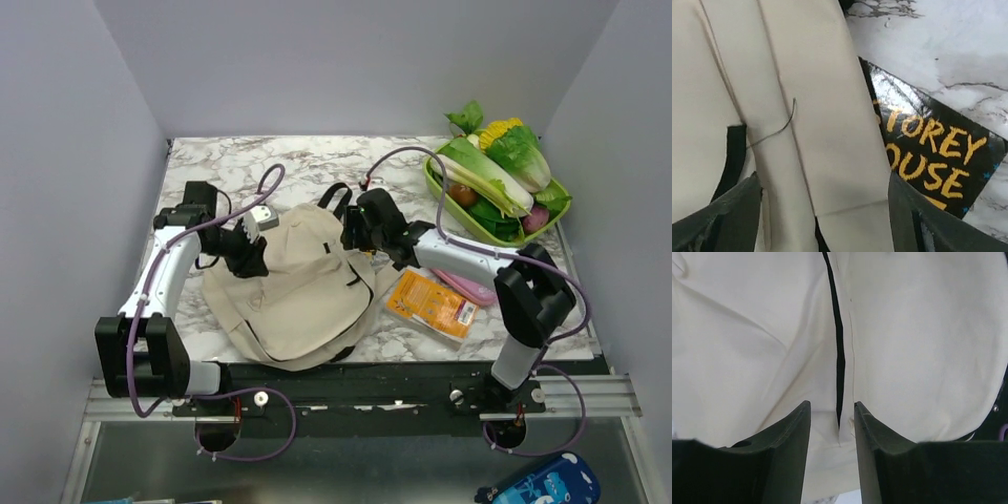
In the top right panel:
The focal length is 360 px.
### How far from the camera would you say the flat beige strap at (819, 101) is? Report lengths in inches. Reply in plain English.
It's roughly 7.6 inches from the lens.

